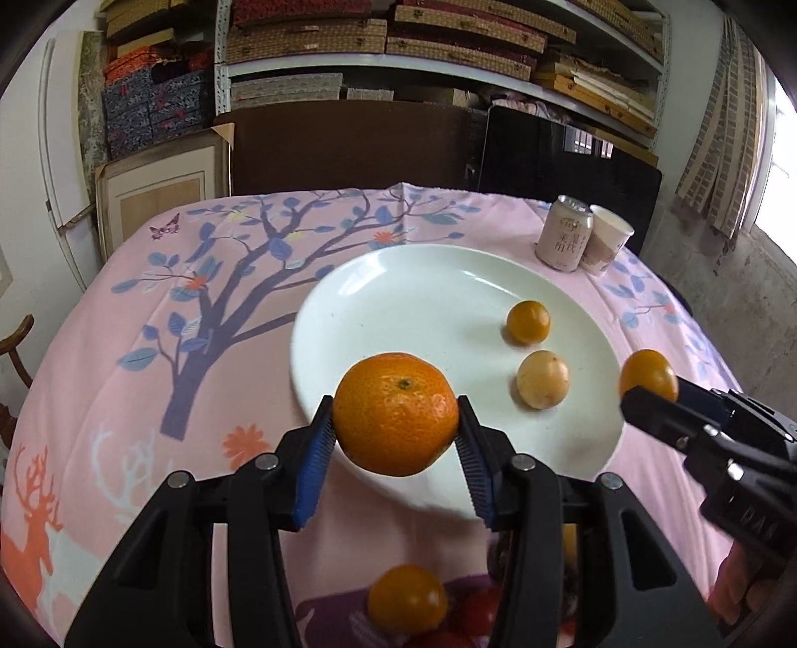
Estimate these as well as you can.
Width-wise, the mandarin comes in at 4.3 cm.
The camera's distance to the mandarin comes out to 9.3 cm.
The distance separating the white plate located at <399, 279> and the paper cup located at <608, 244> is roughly 29.7 cm.
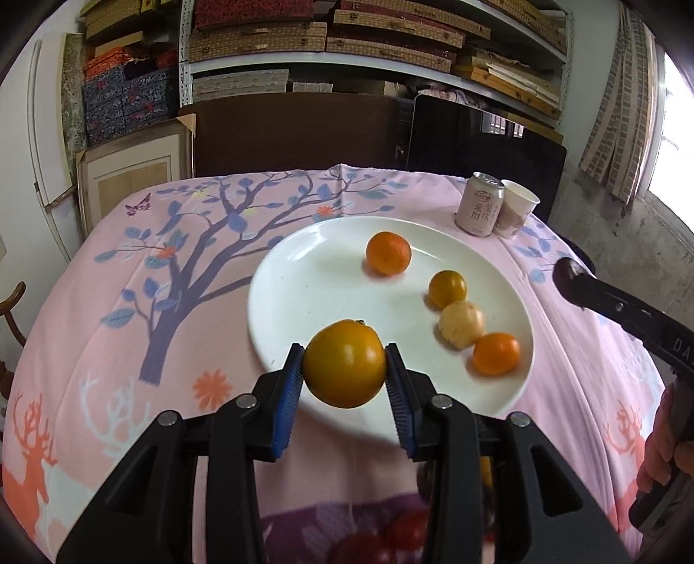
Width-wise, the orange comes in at 4.6 cm.
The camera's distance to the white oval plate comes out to 24.0 cm.
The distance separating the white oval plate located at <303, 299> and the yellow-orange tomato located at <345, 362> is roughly 14.7 cm.
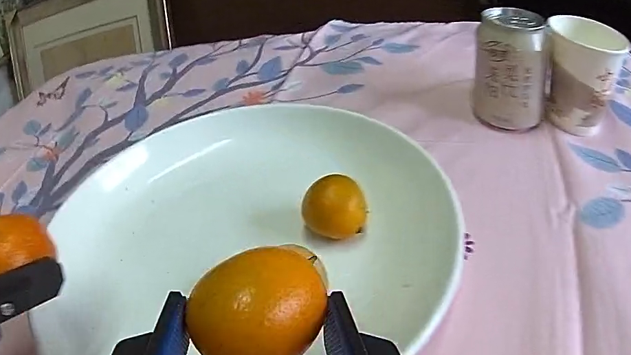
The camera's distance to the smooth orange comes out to 10.7 cm.
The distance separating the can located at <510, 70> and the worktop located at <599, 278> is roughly 16.9 cm.
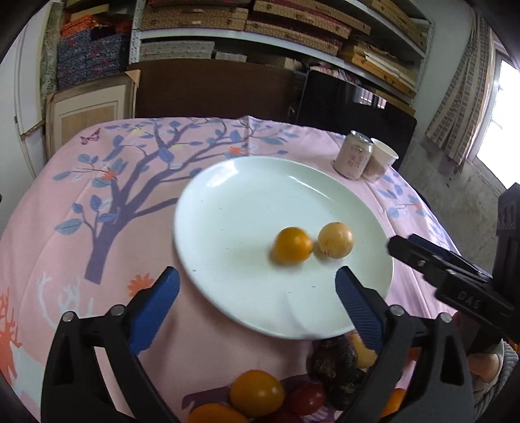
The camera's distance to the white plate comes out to 25.1 cm.
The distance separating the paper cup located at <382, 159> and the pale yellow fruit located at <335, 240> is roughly 27.5 cm.
